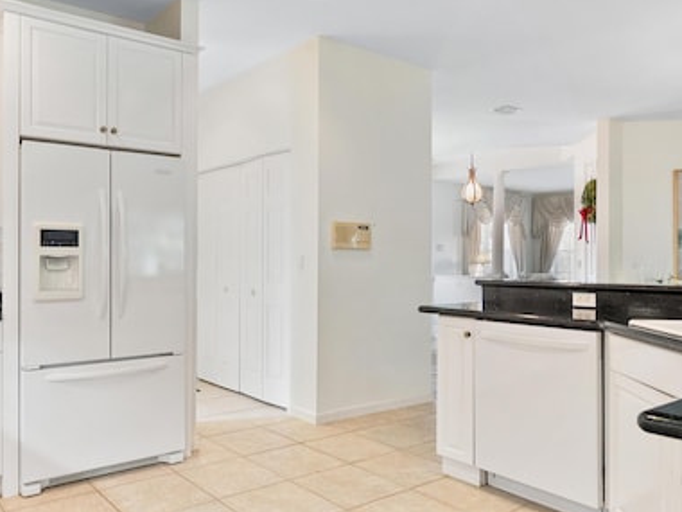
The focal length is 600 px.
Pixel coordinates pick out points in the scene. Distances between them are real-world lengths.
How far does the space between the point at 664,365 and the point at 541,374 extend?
0.66 m

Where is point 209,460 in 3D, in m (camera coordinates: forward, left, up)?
(3.32, 0.76, -1.16)

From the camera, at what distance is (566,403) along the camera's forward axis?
2741 millimetres

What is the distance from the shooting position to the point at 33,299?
2695 millimetres

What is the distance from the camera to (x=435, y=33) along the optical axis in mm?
4246

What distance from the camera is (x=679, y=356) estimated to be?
2.13 m

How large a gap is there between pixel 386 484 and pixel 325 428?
0.98 m

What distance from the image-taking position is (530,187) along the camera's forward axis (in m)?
12.8

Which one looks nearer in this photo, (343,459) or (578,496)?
(578,496)

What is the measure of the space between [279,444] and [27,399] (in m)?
1.55

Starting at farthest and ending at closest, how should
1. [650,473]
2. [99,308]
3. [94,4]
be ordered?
[94,4], [99,308], [650,473]

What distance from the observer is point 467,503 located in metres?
2.94

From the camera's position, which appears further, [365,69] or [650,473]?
[365,69]

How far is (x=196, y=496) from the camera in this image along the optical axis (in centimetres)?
282

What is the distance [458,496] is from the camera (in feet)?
9.90

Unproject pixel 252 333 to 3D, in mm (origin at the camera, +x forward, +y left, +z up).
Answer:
(4728, 724, -620)

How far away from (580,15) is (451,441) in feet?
9.34

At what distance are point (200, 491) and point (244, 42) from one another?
2982 millimetres

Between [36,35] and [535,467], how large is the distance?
3122 mm

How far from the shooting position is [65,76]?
2.83m

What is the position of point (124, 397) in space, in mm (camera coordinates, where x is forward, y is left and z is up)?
(3023, 1146, -752)

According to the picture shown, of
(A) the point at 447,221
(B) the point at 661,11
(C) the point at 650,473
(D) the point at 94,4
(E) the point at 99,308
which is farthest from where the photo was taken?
(A) the point at 447,221
